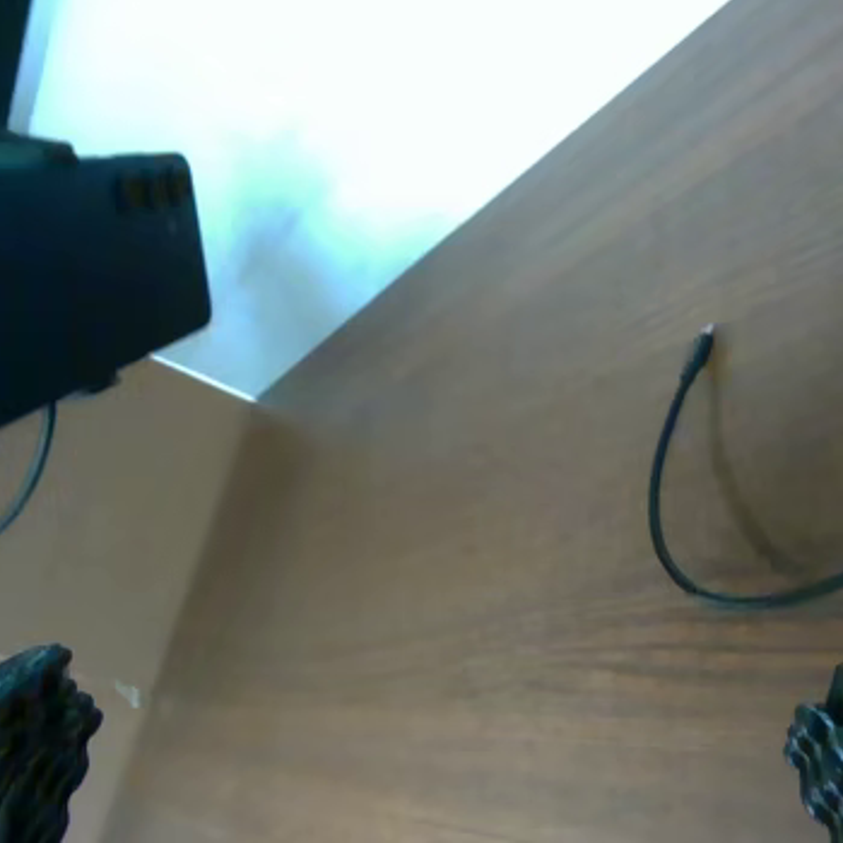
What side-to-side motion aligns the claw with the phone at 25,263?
5.4 inches to the left, roughly.
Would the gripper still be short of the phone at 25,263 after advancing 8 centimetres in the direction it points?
Yes
